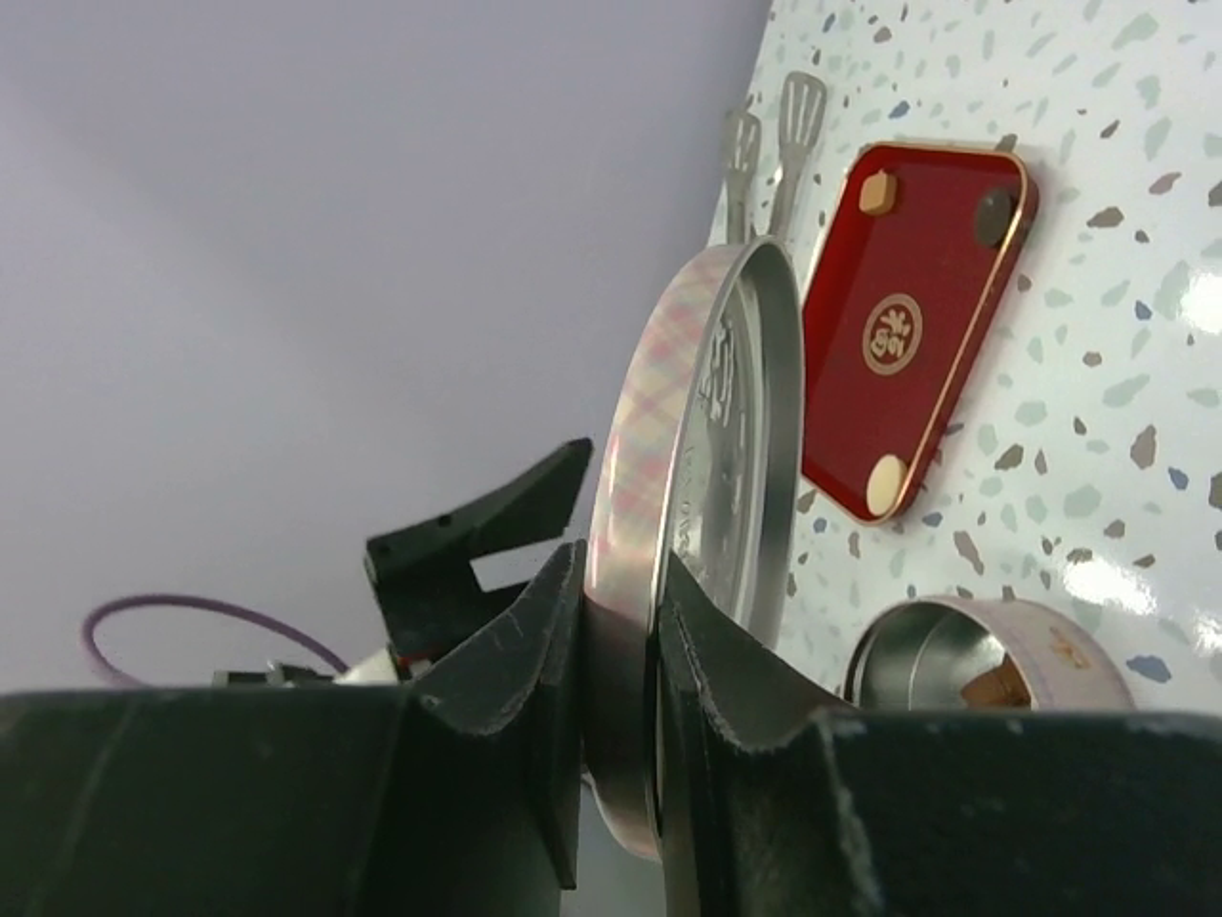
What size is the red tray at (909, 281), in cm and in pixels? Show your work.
Physical span ≈ 24.0 cm
Opposite edges: (821, 489), (959, 150)
Span in pixels = √((959 - 821)² + (489 - 150)²) = 366 px
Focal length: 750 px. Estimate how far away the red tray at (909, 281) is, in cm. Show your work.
Depth = focal length × physical span / span in pixels = 750 × 24.0 / 366 = 49.2 cm
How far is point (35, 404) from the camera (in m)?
0.664
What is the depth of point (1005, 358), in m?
0.436
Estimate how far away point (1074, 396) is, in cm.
39.5
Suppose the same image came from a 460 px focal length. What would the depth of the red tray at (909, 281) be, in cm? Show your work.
Depth = focal length × physical span / span in pixels = 460 × 24.0 / 366 = 30.2 cm
